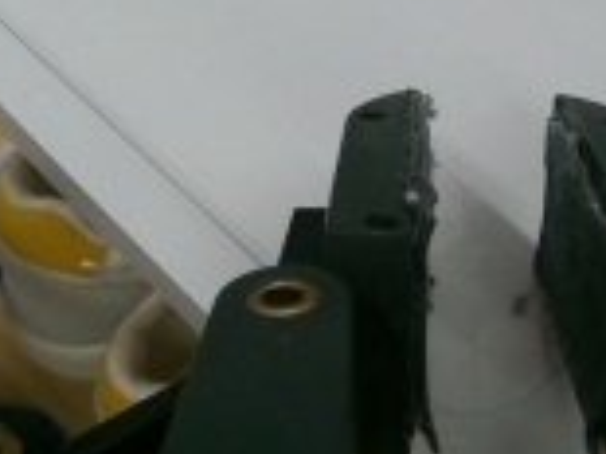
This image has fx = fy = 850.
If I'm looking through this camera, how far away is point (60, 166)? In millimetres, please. 120 mm
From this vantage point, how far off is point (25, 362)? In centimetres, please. 30.0 cm
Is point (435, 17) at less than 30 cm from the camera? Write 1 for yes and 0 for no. 1
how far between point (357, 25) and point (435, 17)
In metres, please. 0.013 m
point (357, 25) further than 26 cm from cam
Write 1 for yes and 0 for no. 0
